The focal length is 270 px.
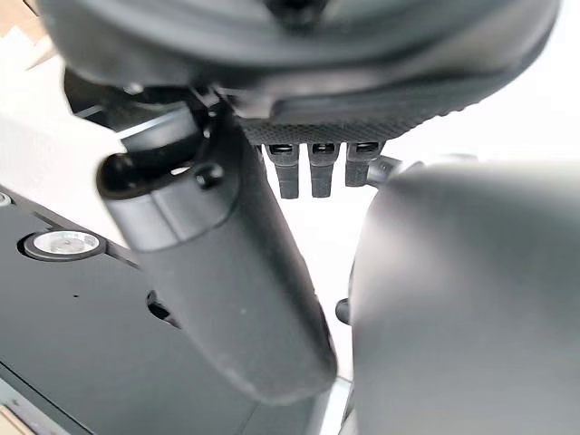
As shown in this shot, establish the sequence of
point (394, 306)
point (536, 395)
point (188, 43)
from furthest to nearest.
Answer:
point (394, 306), point (536, 395), point (188, 43)

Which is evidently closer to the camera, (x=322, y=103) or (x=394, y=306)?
(x=322, y=103)

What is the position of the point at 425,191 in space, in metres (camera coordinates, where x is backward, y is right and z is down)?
(-0.127, 0.065, -0.016)

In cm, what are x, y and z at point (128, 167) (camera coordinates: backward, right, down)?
(-6.2, -3.5, -1.3)

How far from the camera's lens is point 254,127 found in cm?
7.9

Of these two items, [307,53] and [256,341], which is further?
[256,341]

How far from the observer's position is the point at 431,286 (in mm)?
96

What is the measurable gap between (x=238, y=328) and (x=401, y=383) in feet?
0.175

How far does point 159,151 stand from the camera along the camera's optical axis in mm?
61

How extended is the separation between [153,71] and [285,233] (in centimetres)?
4.8

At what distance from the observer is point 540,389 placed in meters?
0.072

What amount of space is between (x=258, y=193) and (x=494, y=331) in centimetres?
8.5

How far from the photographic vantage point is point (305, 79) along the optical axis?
0.055m

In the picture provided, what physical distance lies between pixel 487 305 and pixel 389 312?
31 mm

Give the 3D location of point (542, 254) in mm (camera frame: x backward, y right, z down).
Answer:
(-93, 89, 10)

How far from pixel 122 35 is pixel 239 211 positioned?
0.038 metres

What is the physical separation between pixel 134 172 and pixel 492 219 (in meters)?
0.117

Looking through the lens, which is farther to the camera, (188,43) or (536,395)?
(536,395)

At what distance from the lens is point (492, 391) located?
0.074 meters

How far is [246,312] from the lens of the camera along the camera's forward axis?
0.248 feet

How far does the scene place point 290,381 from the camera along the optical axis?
9.3 cm

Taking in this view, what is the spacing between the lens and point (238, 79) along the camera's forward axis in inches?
2.11

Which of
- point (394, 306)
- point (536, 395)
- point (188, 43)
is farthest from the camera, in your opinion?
point (394, 306)
